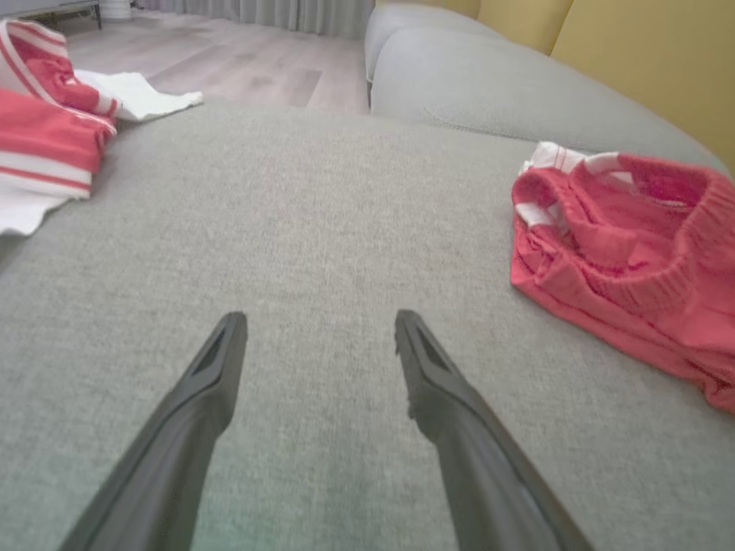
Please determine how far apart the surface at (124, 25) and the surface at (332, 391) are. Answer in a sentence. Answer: Measured in 3D, the distance from the surface at (124, 25) to the surface at (332, 391) is 324.3 cm.
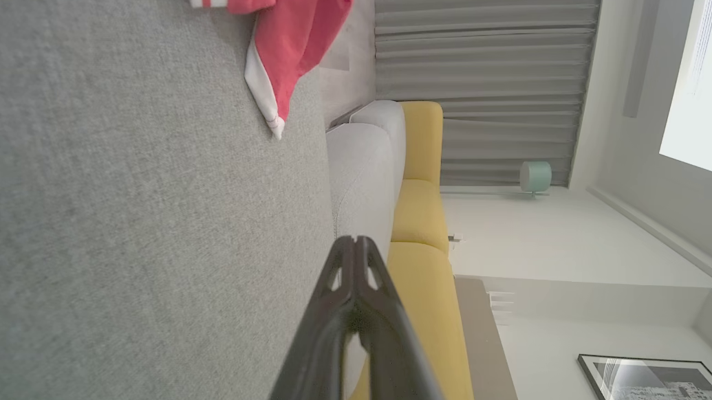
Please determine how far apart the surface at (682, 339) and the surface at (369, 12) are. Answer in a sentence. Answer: Measured in 3D, the distance from the surface at (682, 339) to the surface at (369, 12) is 319.0 cm.
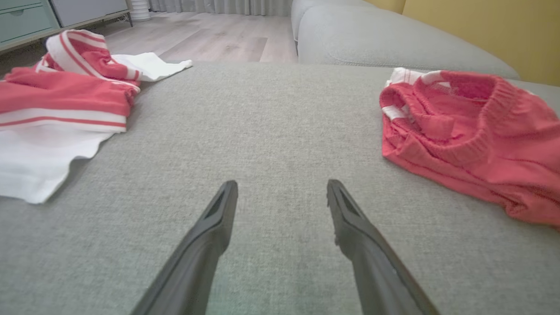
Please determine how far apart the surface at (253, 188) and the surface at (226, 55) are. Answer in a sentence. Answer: Measured in 3D, the distance from the surface at (253, 188) to the surface at (226, 55) is 173.4 cm.
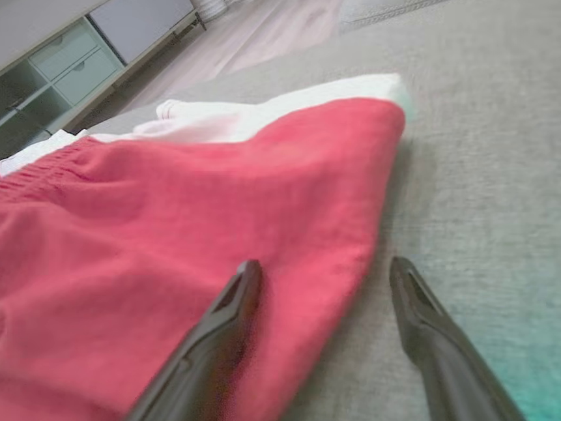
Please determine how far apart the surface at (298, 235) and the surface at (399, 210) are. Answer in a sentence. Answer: Measured in 3D, the distance from the surface at (298, 235) to the surface at (399, 210) is 3.8 cm.
